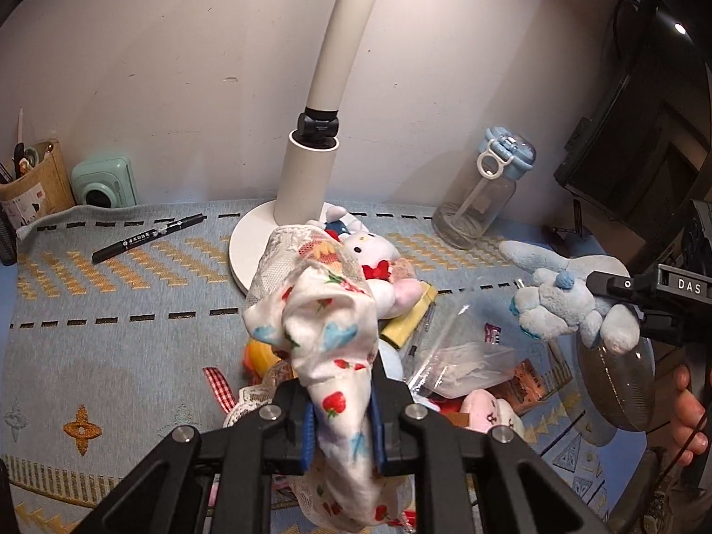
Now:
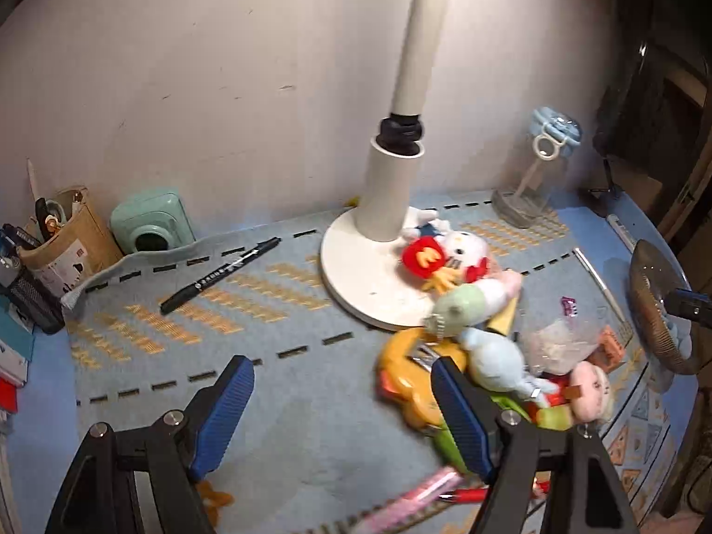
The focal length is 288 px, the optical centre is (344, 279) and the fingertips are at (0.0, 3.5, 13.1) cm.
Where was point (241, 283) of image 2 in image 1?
[161, 248]
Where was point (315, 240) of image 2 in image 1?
[235, 223]
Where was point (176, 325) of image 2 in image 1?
[100, 274]
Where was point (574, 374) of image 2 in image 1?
[466, 400]
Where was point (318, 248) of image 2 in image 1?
[232, 230]
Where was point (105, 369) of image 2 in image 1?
[39, 301]
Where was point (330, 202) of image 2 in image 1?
[262, 191]
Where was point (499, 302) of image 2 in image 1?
[386, 306]
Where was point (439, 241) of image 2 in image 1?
[342, 238]
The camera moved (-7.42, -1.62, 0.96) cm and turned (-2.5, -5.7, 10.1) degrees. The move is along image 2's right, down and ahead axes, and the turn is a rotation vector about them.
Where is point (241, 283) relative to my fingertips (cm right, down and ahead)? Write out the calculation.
Match in image 1: (161, 248)
Lens distortion: too large to triangulate
Estimated depth ≈ 27.6 cm
Right of the camera ≈ -10.4 cm
Down from the camera ≈ 0.4 cm
Offset = (right, down, depth) − fingertips = (-10.4, 0.4, 27.6) − (0.0, 3.5, 13.1) = (-10.4, -3.1, 14.5) cm
Between the fingers? no
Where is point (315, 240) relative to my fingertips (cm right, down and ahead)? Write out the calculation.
Match in image 1: (235, 223)
Lens distortion: too large to triangulate
Estimated depth ≈ 31.8 cm
Right of the camera = (x − centre x) × depth ÷ focal length = (315 − 344) × 31.8 ÷ 288 = -3.2 cm
Down from the camera = (y − centre y) × depth ÷ focal length = (240 − 279) × 31.8 ÷ 288 = -4.3 cm
Offset = (right, down, depth) − fingertips = (-3.2, -4.3, 31.8) − (0.0, 3.5, 13.1) = (-3.2, -7.8, 18.7) cm
Between the fingers? no
